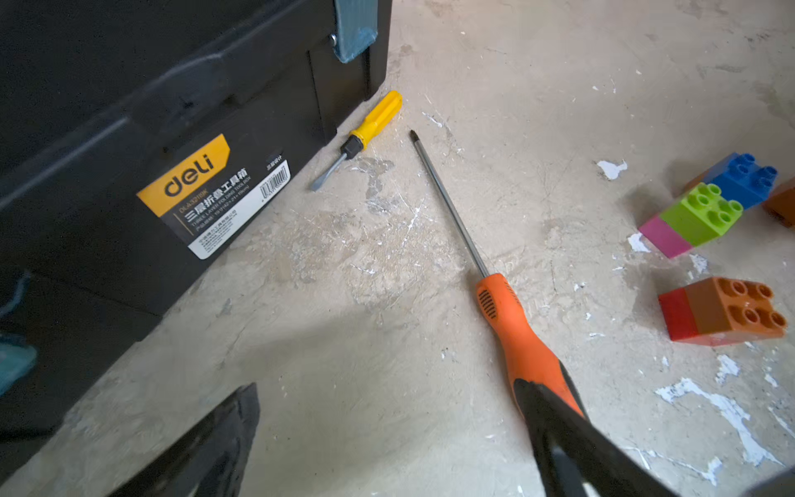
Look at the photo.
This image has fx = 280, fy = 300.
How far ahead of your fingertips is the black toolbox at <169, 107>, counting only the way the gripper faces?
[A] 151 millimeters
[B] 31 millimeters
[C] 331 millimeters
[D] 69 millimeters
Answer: [D] 69 millimeters
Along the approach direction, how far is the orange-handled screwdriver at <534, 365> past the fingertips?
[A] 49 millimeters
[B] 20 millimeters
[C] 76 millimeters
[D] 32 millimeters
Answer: [A] 49 millimeters
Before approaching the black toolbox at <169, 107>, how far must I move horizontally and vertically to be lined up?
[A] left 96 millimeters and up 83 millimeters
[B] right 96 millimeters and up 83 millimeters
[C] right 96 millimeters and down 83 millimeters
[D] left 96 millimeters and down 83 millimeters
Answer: [A] left 96 millimeters and up 83 millimeters
